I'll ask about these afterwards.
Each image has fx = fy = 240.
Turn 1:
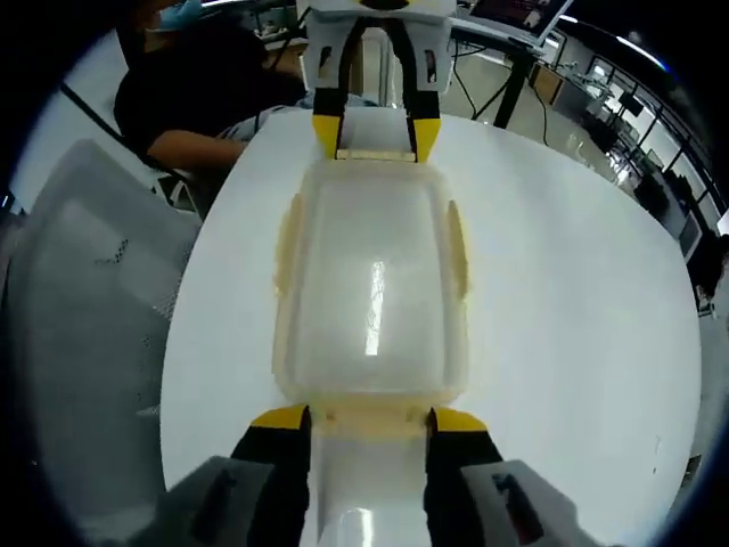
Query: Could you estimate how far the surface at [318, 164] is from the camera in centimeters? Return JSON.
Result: {"value_cm": 19.0}
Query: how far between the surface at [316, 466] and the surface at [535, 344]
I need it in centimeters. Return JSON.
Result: {"value_cm": 16.4}
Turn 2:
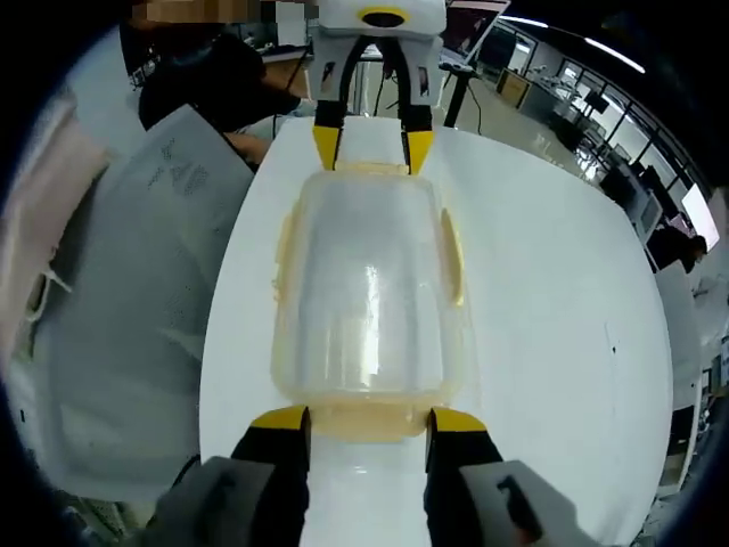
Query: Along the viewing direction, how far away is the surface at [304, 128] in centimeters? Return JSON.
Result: {"value_cm": 37.1}
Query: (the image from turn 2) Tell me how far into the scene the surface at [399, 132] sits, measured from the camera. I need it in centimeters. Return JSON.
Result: {"value_cm": 38.1}
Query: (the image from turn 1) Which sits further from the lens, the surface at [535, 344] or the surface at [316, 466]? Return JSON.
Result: {"value": "surface at [535, 344]"}
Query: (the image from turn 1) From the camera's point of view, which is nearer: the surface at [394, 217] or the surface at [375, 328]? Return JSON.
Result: {"value": "surface at [375, 328]"}
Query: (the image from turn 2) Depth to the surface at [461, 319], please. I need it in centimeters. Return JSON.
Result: {"value_cm": 23.4}
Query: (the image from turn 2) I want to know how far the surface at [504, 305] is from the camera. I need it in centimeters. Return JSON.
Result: {"value_cm": 24.6}
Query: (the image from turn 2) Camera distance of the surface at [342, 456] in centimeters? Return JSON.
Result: {"value_cm": 17.3}
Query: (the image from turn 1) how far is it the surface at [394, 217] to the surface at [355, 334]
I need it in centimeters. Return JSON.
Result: {"value_cm": 9.1}
